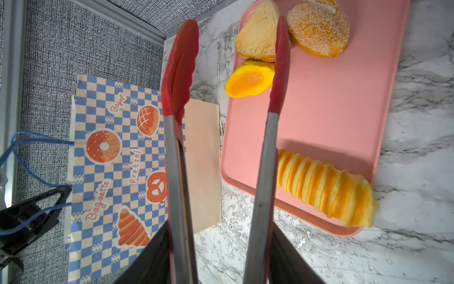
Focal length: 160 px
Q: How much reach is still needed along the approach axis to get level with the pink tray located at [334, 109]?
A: 17.3 cm.
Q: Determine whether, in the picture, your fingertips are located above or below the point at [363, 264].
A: Above.
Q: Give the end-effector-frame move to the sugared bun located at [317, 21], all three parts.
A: Right 14.0 cm; up 12.3 cm; forward 20.4 cm.
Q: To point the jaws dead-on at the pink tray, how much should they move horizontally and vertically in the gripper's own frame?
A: Right 18.0 cm; up 1.2 cm.
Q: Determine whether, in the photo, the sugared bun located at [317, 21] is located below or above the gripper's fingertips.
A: Above.
